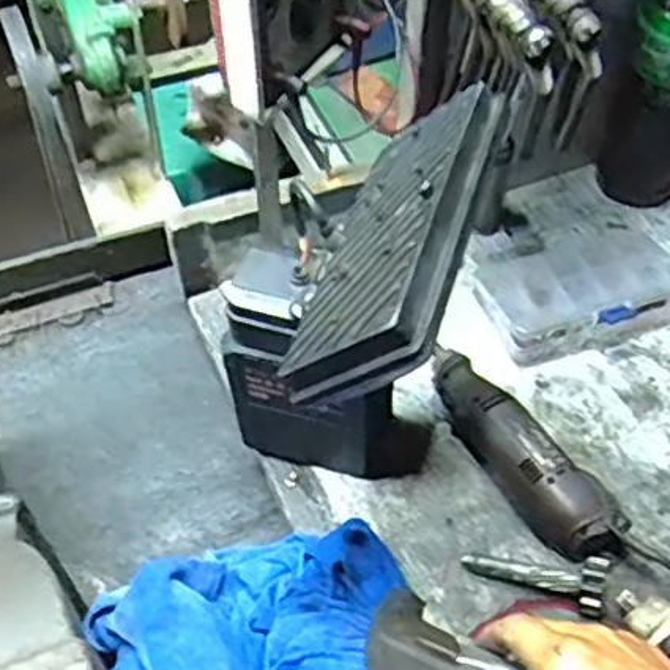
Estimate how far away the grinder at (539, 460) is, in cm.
68.6
